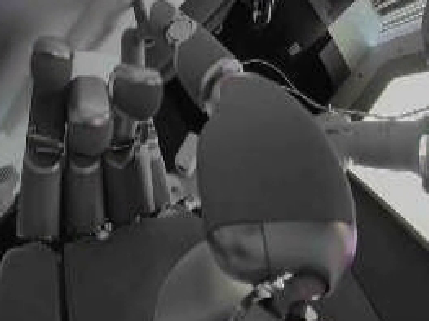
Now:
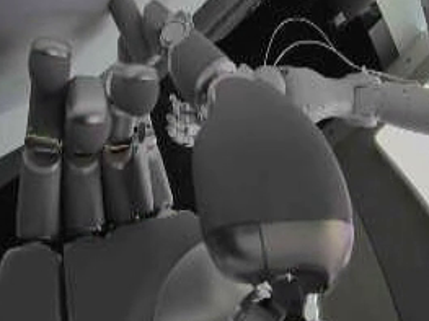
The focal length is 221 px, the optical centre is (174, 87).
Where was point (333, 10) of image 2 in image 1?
[287, 41]
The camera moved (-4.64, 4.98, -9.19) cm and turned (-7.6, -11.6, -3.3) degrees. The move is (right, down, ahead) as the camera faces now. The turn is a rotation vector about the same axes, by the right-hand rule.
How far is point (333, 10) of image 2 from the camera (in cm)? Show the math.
In image 1: (287, 41)
Lens distortion: too large to triangulate
Estimated depth ≈ 99.1 cm
